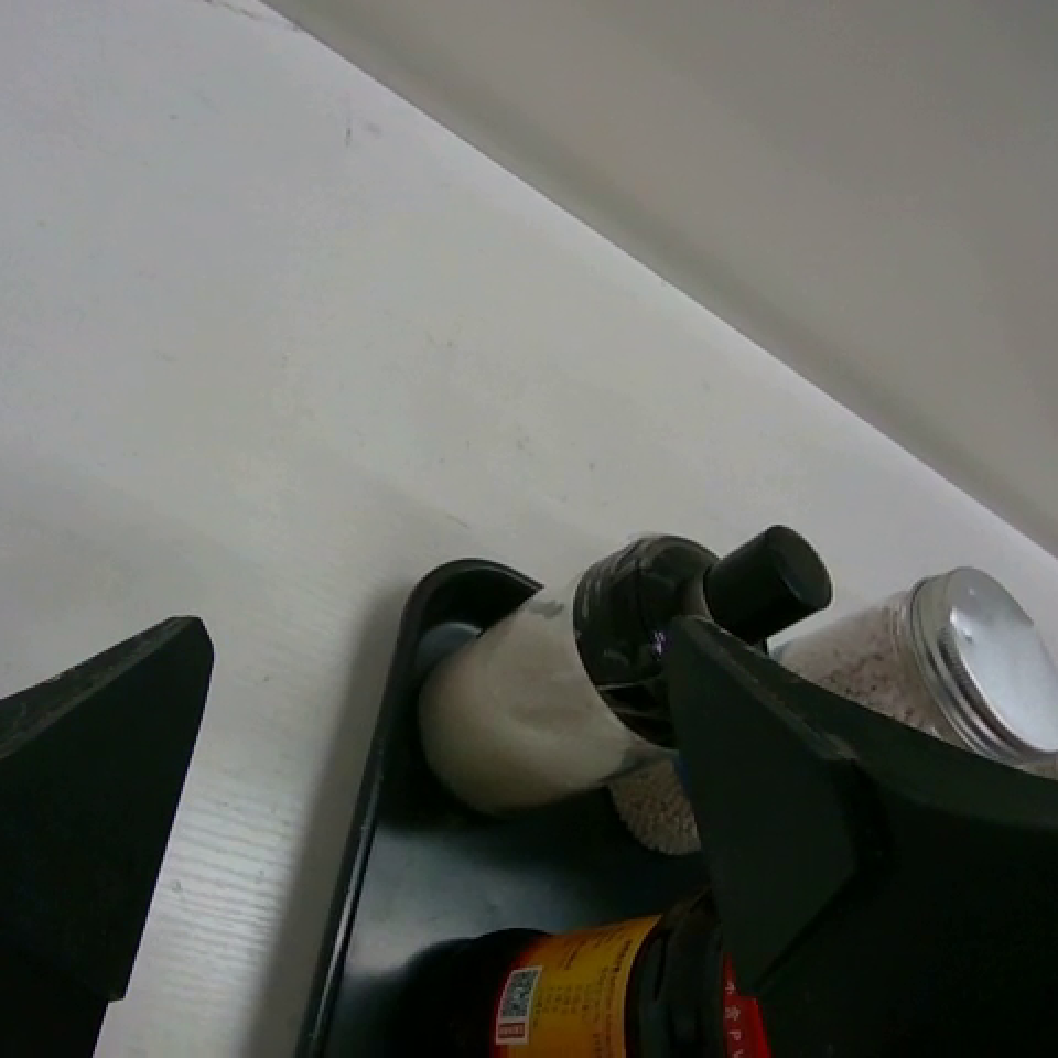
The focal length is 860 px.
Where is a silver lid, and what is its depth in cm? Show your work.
Pixel: (988, 666)
Edge pixels: (942, 576), (1034, 760)
Apparent span = sqrt((1034 - 942)**2 + (760 - 576)**2) = 206 px
Real span ~ 5.5 cm
Depth = focal length * real span / apparent span = 860 * 5.5 / 206 = 23.0 cm
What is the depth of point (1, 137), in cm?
32.5
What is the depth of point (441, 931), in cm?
27.6
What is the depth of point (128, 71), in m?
0.38
